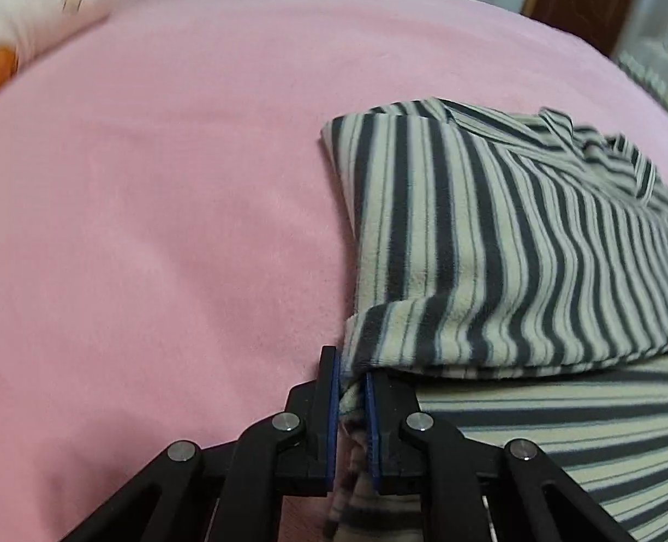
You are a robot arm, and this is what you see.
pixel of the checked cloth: not found
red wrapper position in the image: not in this picture
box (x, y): not in the image
